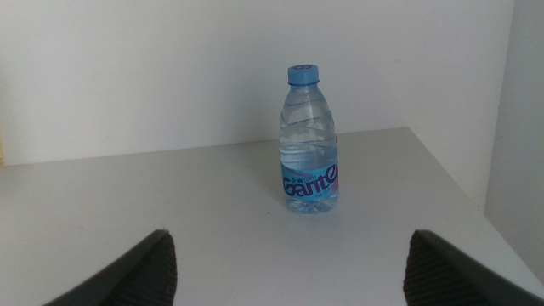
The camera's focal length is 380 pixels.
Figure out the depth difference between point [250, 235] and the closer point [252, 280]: About 6.1cm.
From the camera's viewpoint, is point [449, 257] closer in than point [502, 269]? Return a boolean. True
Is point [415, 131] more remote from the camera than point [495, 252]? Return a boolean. True
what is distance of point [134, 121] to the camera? About 63.1cm.
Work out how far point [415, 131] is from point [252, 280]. About 41.6cm.
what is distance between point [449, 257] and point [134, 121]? About 60.4cm.
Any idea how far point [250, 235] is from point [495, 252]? About 23.6cm.
